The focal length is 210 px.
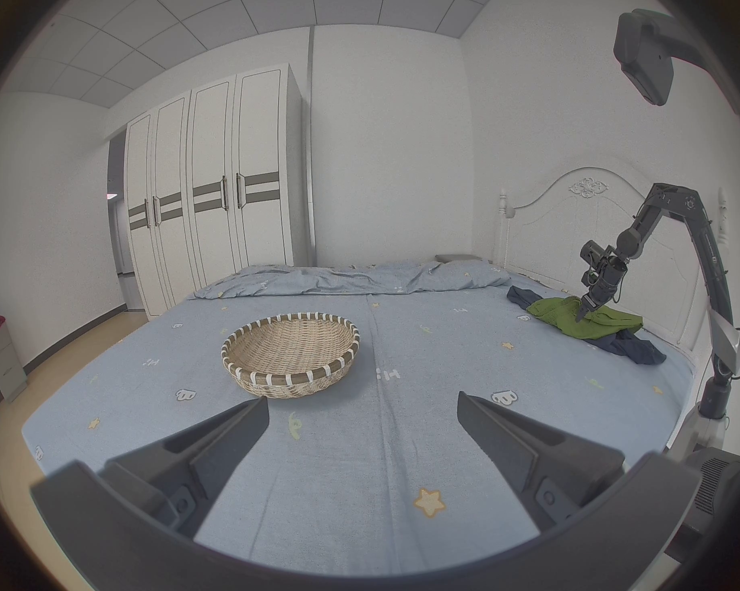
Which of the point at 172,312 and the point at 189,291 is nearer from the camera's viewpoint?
the point at 172,312

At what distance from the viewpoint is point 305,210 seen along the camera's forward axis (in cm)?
170.2

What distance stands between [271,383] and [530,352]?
1.868 ft

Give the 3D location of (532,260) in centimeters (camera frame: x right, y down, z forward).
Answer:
(103.7, -22.1, 112.3)

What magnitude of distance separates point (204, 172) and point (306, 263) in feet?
3.565

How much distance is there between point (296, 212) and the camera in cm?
147.0

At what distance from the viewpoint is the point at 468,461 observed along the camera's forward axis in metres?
0.217

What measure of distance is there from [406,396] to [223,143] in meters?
1.740

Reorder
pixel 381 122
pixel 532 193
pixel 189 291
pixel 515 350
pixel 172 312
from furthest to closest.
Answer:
1. pixel 381 122
2. pixel 189 291
3. pixel 532 193
4. pixel 172 312
5. pixel 515 350

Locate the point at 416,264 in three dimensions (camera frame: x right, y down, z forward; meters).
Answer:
(0.258, -0.171, 1.138)

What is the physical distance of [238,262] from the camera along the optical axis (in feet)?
4.293

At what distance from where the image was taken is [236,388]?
344mm

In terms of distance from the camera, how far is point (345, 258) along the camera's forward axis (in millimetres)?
1894

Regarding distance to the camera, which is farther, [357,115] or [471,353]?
[357,115]

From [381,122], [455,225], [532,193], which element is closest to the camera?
[532,193]

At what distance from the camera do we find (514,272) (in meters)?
1.237

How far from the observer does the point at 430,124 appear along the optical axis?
1.562 m

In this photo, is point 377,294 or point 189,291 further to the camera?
point 189,291

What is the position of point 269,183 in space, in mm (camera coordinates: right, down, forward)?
(-644, -728, 1172)

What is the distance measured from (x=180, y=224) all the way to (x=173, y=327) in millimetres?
1108

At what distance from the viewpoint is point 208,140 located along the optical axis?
996 millimetres

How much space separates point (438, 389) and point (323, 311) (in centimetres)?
46.7

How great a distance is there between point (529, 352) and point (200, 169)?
198.3 centimetres
